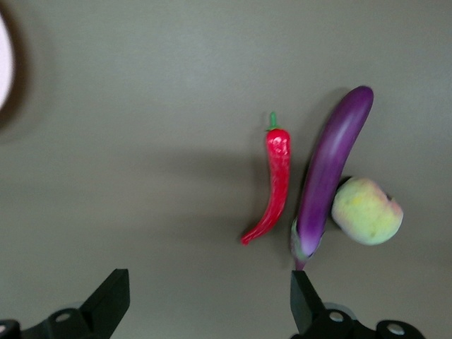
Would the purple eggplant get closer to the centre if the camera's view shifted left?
No
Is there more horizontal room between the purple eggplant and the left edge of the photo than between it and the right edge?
Yes
